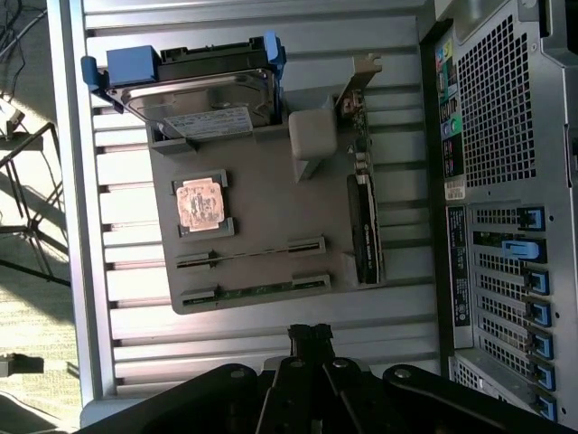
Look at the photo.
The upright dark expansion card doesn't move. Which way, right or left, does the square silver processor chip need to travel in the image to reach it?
Right.
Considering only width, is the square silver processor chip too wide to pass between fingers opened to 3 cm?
Yes.
